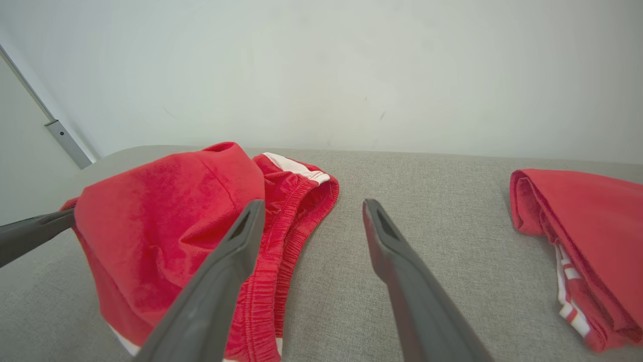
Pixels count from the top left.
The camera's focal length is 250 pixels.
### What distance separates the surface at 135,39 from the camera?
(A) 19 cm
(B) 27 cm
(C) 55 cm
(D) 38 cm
C

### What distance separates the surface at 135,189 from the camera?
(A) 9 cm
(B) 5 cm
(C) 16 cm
C

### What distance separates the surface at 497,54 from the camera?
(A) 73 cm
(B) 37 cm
B

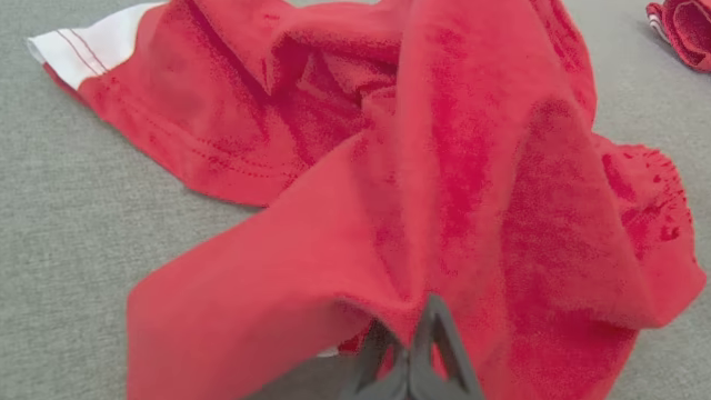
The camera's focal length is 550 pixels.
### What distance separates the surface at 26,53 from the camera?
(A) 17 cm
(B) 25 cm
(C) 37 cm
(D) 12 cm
B

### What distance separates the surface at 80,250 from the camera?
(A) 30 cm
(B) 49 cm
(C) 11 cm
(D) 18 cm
D

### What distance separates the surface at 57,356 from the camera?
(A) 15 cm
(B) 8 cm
A

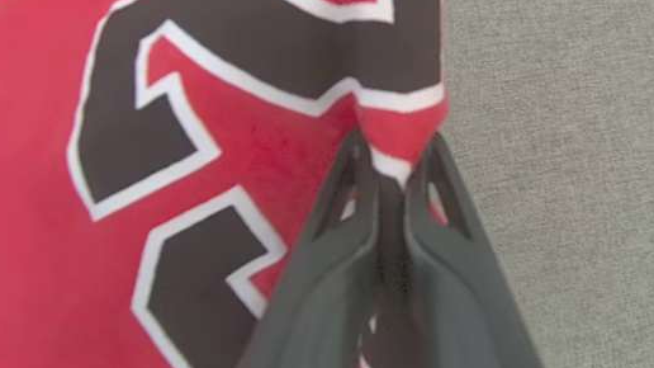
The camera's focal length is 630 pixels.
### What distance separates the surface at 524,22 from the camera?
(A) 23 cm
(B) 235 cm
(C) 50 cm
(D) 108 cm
A

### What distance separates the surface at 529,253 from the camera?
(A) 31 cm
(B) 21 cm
B

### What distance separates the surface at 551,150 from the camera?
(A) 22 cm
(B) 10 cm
A

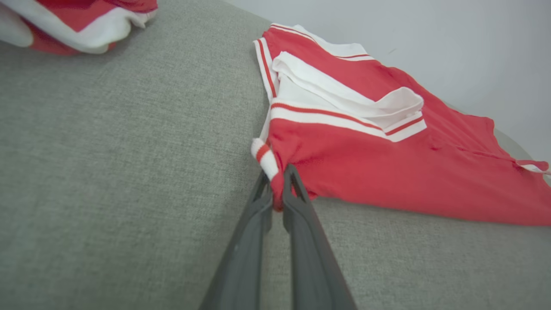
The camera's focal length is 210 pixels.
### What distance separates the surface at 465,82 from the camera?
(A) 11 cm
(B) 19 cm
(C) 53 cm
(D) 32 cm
C

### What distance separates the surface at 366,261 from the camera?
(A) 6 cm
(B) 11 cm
B

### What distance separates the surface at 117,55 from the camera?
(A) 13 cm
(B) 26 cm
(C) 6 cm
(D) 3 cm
A

